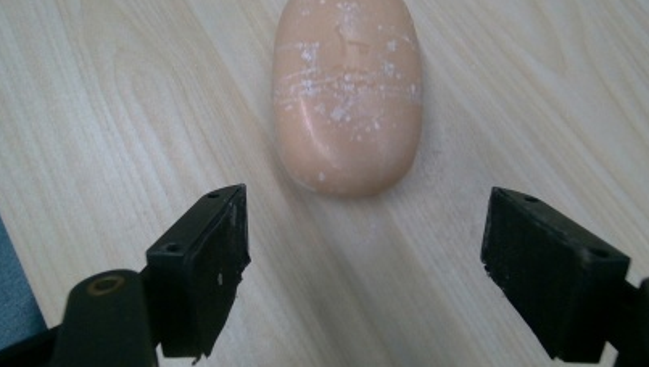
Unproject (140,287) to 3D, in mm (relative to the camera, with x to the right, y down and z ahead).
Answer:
(-33, 19, 63)

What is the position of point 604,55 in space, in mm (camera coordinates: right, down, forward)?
(129, -59, 157)

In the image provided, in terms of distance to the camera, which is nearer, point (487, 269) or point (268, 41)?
point (487, 269)

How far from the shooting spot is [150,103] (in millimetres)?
151

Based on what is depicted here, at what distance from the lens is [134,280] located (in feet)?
0.212

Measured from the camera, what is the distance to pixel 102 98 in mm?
150

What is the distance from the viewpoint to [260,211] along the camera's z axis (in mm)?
144

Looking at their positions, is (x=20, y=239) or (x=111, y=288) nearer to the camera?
(x=111, y=288)

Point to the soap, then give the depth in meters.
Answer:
(347, 87), 0.126 meters

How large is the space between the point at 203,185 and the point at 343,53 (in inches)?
3.03

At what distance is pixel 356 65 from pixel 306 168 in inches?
1.66

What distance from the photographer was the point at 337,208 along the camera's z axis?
0.474 ft

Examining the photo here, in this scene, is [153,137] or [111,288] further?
[153,137]

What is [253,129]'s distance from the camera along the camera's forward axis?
150 mm

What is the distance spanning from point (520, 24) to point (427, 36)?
45 millimetres

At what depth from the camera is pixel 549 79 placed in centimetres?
15.5

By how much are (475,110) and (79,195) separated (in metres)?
0.171

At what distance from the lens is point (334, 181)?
0.413 feet
